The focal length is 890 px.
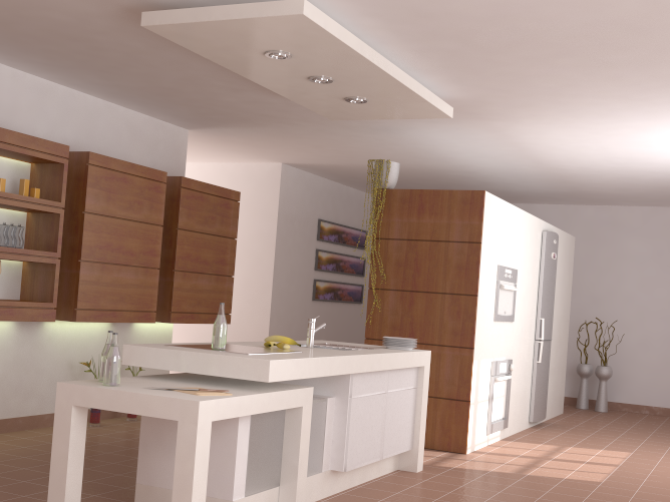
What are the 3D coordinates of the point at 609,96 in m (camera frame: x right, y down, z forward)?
(1.73, -0.97, 5.62)

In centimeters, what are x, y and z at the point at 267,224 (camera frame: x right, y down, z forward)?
(-72, -28, 952)

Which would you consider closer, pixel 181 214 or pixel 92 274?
pixel 92 274

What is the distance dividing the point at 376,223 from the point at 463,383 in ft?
4.66

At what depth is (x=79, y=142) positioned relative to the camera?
265 inches

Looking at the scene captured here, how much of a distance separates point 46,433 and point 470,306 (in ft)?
10.5

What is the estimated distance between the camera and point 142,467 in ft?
13.8

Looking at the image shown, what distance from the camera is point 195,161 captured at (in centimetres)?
992

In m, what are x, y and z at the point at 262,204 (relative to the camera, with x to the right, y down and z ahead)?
(-0.78, -0.49, 9.56)

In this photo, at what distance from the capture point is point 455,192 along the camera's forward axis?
6825 millimetres

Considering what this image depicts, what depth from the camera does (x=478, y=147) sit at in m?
7.72

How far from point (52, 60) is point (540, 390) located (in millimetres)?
5333

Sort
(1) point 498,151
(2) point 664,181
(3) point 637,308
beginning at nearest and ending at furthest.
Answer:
(1) point 498,151, (2) point 664,181, (3) point 637,308

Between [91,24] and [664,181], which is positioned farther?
[664,181]

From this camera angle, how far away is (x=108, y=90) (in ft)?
21.7

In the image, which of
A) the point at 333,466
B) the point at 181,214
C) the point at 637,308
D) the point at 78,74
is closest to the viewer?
the point at 333,466

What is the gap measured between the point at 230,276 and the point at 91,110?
1976mm

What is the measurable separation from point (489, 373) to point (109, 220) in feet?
10.4

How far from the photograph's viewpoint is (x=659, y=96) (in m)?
5.51

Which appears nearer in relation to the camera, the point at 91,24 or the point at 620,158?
the point at 91,24

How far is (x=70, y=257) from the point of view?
630 centimetres

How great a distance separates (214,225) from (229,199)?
33 cm

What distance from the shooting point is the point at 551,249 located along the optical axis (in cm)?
864
